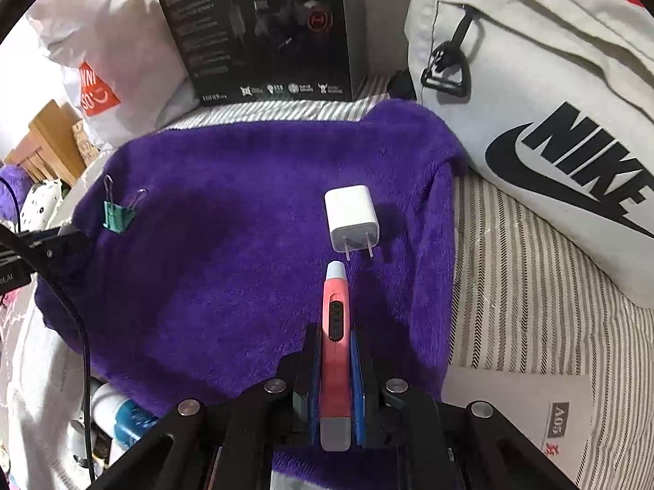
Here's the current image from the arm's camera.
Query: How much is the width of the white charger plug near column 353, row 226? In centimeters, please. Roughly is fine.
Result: Side to side, the width of the white charger plug near column 353, row 226 is about 3 cm.
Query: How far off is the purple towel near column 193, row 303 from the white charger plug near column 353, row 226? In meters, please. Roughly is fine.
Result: The direct distance between the white charger plug near column 353, row 226 and the purple towel near column 193, row 303 works out to 0.11 m.
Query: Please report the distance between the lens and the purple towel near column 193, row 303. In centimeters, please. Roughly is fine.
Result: Looking through the camera, the purple towel near column 193, row 303 is about 16 cm away.
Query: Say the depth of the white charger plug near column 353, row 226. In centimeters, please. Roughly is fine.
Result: The white charger plug near column 353, row 226 has a depth from the camera of 15 cm.
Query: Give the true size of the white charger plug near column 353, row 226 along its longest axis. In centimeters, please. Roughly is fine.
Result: The longest measurement of the white charger plug near column 353, row 226 is around 4 cm.
